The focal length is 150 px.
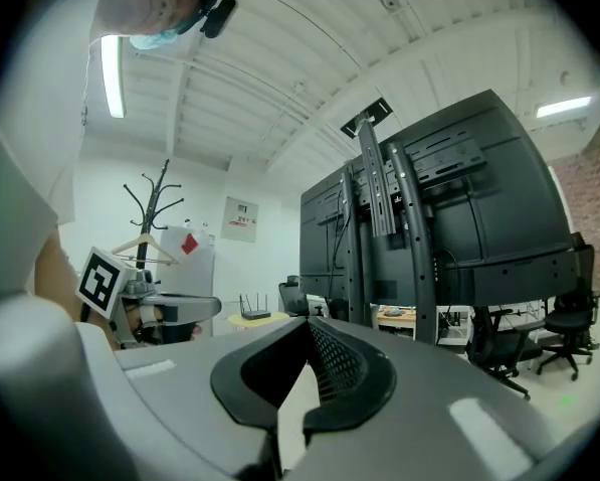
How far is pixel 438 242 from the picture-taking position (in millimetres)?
344

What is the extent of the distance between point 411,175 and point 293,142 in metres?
1.84

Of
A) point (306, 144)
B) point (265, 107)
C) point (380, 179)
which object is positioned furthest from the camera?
point (306, 144)

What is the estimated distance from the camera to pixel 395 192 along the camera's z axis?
40.7 centimetres

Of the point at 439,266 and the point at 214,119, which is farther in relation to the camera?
the point at 214,119

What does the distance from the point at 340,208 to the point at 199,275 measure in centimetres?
140.4

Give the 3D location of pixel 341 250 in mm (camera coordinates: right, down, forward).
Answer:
(188, 43, 673)

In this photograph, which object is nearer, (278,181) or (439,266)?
(439,266)

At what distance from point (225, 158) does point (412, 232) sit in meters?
2.69

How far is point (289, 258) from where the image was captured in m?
2.40

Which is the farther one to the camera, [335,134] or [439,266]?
[335,134]

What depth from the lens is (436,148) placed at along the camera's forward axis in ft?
0.98

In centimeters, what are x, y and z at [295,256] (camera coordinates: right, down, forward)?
(-6.8, 25.8, 249.1)

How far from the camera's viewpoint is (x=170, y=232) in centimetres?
114.6

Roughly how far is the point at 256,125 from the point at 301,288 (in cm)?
200.9

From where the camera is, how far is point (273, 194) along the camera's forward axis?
2.44 metres

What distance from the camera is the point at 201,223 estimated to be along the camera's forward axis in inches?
55.13

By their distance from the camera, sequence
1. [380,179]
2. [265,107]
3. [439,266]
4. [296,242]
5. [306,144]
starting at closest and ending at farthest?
[439,266]
[380,179]
[265,107]
[306,144]
[296,242]

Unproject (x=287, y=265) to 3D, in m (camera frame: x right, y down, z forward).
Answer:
(-0.191, 0.387, 2.354)

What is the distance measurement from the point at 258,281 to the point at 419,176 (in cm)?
203.5

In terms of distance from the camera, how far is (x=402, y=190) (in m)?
0.35

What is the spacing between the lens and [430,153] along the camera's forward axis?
313 millimetres

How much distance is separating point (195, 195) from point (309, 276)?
191.1 cm
